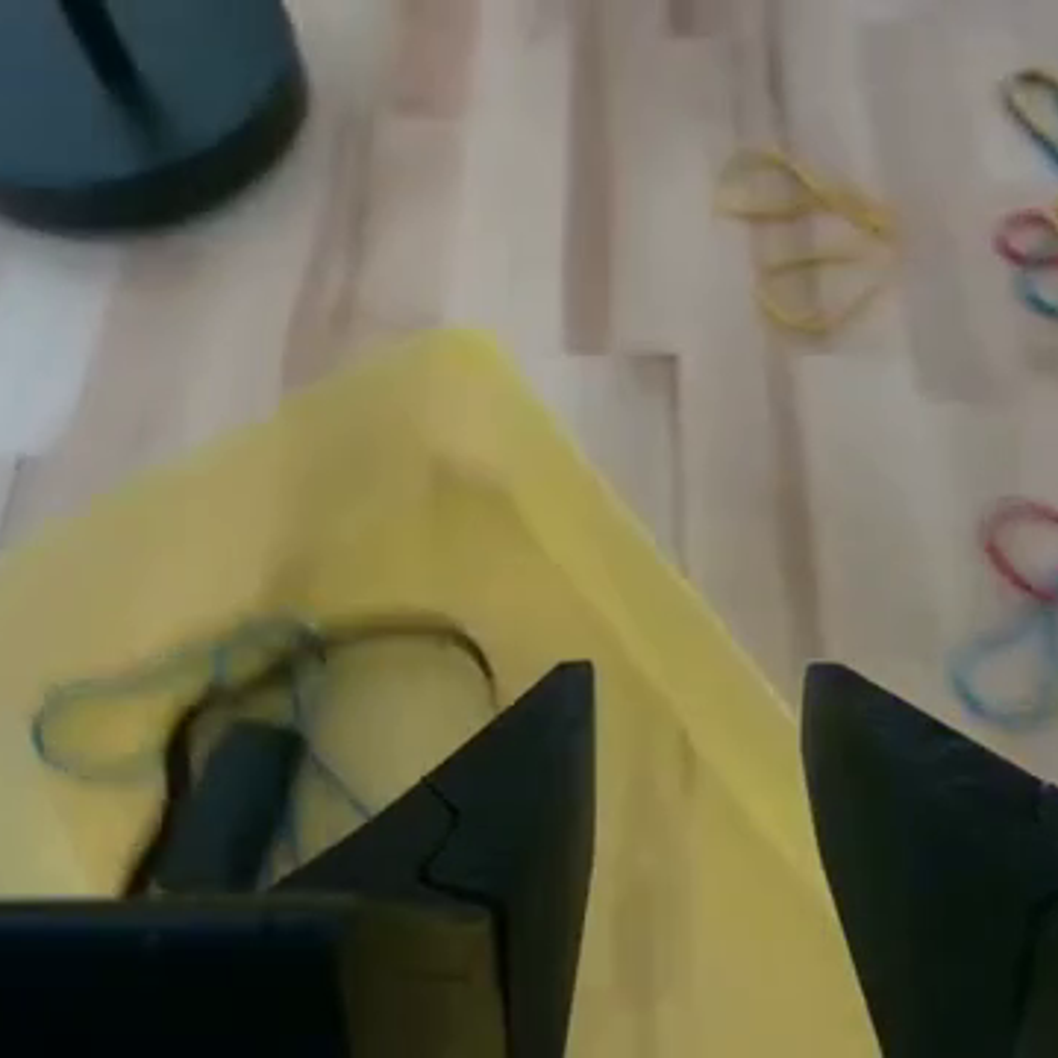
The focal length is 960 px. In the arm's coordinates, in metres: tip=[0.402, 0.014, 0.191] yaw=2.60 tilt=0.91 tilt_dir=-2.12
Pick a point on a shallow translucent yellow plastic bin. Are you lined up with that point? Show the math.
Shallow translucent yellow plastic bin: pixel (409, 498)
Spot straight below the gripper: (649, 951)
Gap right in the picture ≈ -0.079 m
Gap up in the picture ≈ 0.141 m
Picture right, in the arm's axes = (cos(yaw), sin(yaw)) = (cos(2.60), sin(2.60)) = (-0.857, 0.516)
Picture up, in the arm's axes = (-sin(yaw), cos(yaw)) = (-0.516, -0.857)
Move = gap right × picture right + gap up × picture up = -0.079 × (-0.857, 0.516) + 0.141 × (-0.516, -0.857) = (-0.005, -0.162) m
Target = tip + move = (0.402, 0.014) + (-0.005, -0.162) = (0.397, -0.148) m
Distance to move = √((-0.005)² + (-0.162)²) = 0.162 m
Lined up (within 0.02 m)? 0.162 ≥ 0.02, so no
